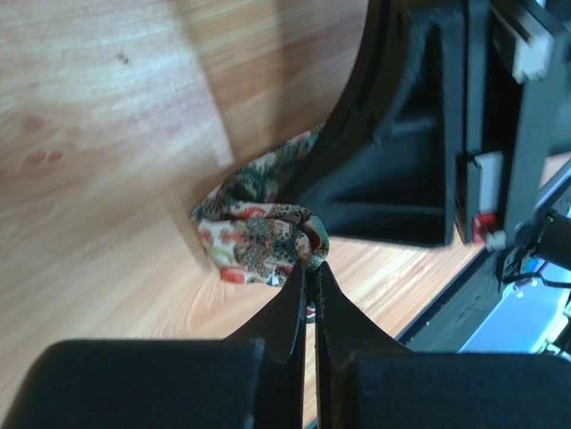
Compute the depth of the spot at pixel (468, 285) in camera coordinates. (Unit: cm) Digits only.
40.9
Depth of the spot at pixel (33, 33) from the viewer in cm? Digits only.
11.4
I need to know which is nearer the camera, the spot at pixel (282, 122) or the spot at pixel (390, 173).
spot at pixel (390, 173)
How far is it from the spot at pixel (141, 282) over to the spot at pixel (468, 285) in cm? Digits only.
36.1
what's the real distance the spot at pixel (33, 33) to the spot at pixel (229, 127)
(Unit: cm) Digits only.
7.0
